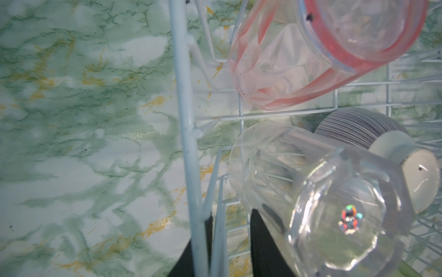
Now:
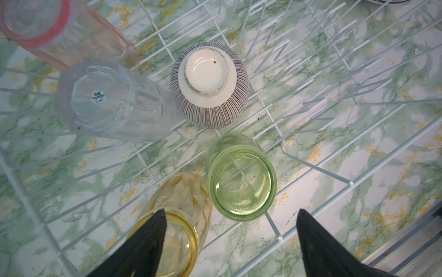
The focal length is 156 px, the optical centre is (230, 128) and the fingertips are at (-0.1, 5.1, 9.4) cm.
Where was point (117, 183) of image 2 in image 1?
[196, 149]
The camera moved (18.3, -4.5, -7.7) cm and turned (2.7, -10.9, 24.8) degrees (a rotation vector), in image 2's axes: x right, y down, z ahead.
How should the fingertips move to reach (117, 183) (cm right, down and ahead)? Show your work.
Same point in image 1: (196, 149)
Lens distortion: small
Without the rotation = (196, 149) rotated by (-2.7, 10.9, -24.8) degrees = (238, 162)
Shift in x = 238 − 117 = 121 px
Pixels from centre = 238 − 230 = 8 px
Depth = (focal length × move right − pixels from centre × move ahead) / shift = (156 × 18.3 − 8 × (-7.7)) / 121 = (2854.8 − (-61.6)) / 121 = 2916.4 / 121 = 24.1 cm
Right of the camera ≈ -17.7 cm
Down from the camera ≈ 7.9 cm
Offset = (right, down, depth) − fingertips = (-17.7, 7.9, 24.1) − (-0.1, 5.1, 9.4) = (-17.6, 2.8, 14.7) cm
Between the fingers? no
